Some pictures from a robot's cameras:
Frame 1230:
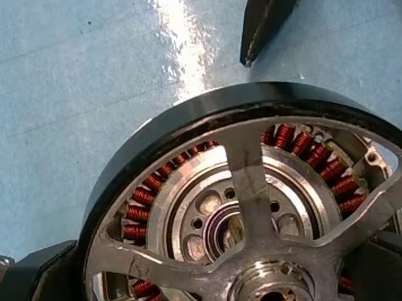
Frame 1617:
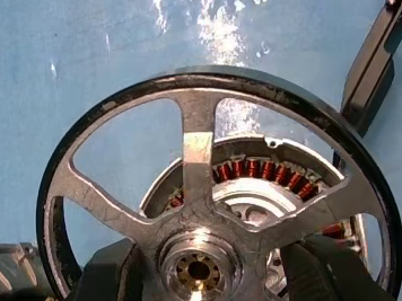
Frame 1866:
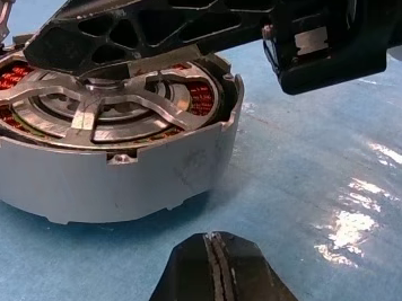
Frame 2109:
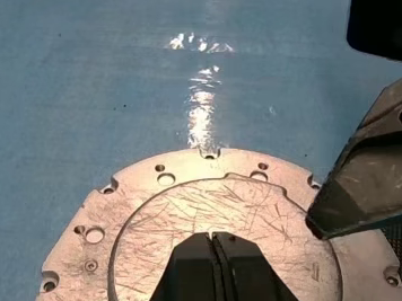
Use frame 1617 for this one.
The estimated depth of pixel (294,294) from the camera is 9.2 cm.
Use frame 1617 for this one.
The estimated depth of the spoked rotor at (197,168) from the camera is 8.8 cm.
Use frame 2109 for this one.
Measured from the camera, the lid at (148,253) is 11.1 cm away.
